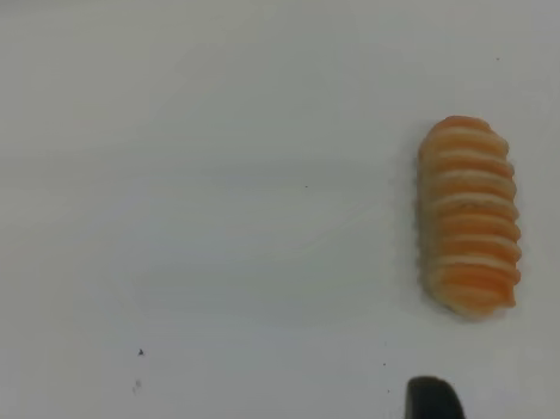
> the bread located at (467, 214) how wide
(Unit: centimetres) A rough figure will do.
About 7 cm.
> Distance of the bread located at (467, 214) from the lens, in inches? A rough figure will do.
19 in.
